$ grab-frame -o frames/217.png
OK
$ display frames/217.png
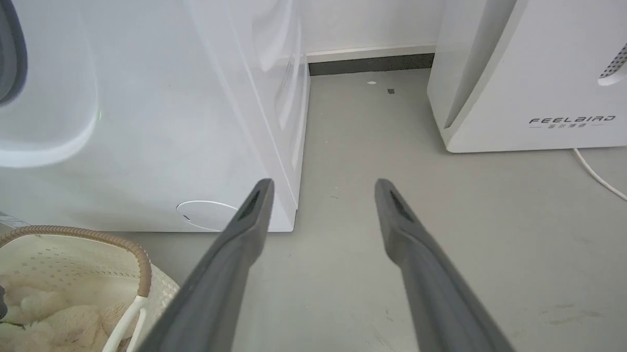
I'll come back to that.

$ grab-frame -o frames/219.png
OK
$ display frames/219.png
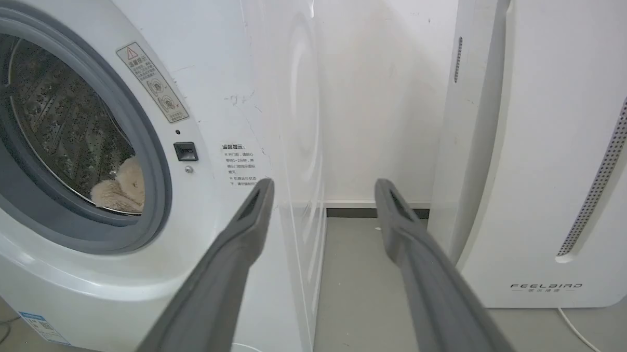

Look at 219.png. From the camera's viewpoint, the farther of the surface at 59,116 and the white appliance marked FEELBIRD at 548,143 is the surface at 59,116.
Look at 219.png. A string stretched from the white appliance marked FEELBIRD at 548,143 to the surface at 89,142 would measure 81.6 centimeters.
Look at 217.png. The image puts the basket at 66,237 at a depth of 35.3 centimeters.
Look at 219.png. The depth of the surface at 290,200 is 32.7 centimeters.
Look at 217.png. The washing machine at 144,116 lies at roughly 23.4 centimeters from the camera.
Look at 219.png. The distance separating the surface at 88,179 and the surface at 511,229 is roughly 79.5 centimeters.
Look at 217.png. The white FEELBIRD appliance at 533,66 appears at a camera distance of 33.1 centimeters.
